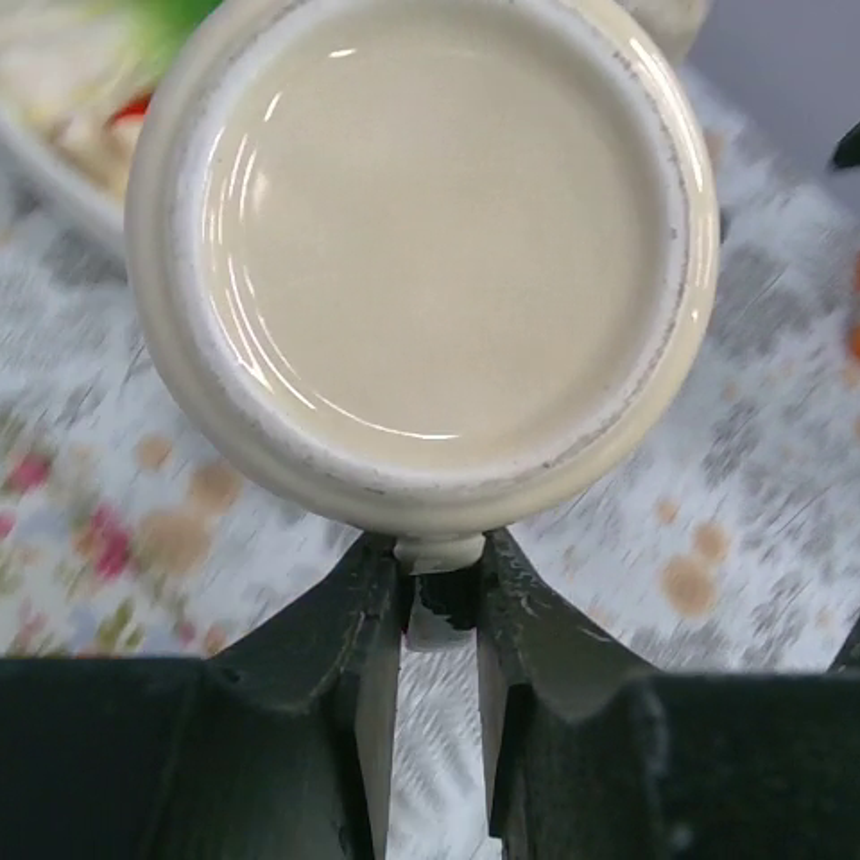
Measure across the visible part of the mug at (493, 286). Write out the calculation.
Actual span ≈ 7.5 cm
Opposite edges: (133, 286), (713, 286)
Apparent span = 713 − 133 = 580 px
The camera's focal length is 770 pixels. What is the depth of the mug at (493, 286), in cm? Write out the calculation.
Depth = focal length × actual span ÷ apparent span = 770 × 7.5 ÷ 580 = 10.0 cm
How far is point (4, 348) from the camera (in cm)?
43.0
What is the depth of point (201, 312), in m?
0.097
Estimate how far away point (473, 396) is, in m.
0.100
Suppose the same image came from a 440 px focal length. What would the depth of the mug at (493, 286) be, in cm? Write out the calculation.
Depth = focal length × actual span ÷ apparent span = 440 × 7.5 ÷ 580 = 5.7 cm
